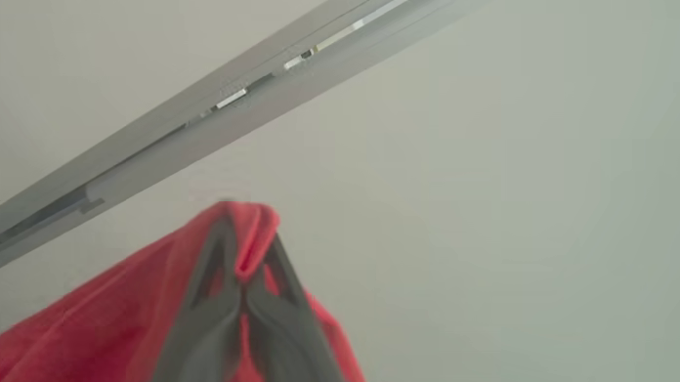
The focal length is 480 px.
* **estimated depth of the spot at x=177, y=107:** 44.9 centimeters
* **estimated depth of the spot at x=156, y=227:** 53.2 centimeters
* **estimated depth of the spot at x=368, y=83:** 46.6 centimeters
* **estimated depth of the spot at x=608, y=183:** 56.7 centimeters
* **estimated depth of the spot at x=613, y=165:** 55.4 centimeters
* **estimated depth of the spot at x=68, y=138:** 44.9 centimeters
